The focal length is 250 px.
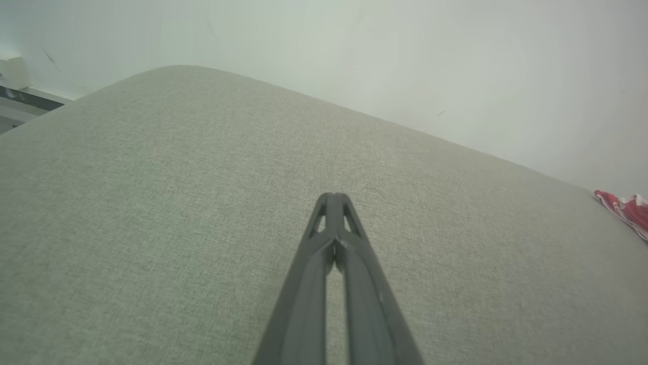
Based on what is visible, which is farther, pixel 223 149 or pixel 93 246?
pixel 223 149

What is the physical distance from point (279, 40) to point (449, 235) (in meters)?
0.550

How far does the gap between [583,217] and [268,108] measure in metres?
0.514

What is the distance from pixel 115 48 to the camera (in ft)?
1.937

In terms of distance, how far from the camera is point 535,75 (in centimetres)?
54.4

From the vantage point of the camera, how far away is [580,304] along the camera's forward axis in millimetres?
225

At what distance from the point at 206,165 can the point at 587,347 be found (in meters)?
0.382

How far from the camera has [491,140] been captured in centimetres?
64.8

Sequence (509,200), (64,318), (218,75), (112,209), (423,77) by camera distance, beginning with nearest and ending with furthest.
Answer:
(64,318), (112,209), (509,200), (218,75), (423,77)

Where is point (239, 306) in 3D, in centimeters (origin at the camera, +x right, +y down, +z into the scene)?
(-5.4, 7.3, 15.6)

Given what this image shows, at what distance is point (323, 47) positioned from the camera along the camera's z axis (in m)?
0.556

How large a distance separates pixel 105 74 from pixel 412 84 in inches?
31.59

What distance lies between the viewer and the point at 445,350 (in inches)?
6.62

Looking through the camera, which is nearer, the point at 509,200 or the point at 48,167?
the point at 48,167

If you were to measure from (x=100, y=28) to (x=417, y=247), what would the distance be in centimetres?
84.6

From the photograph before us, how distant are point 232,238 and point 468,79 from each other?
63.6 centimetres

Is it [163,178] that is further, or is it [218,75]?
[218,75]

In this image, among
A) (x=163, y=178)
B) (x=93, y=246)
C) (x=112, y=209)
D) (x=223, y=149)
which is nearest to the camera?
(x=93, y=246)

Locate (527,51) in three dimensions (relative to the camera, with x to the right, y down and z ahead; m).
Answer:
(0.454, -0.312, 0.518)

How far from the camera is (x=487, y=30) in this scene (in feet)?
1.658

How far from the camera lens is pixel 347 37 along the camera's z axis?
0.540 meters

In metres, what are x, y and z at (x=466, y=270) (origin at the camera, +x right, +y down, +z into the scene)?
(0.130, 0.071, 0.219)

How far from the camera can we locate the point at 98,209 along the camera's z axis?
0.174 m
